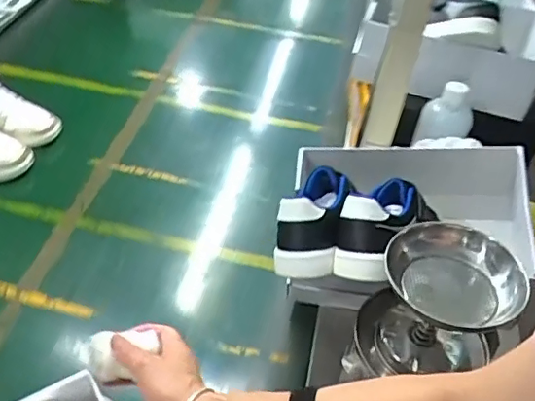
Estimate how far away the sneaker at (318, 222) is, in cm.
64.7
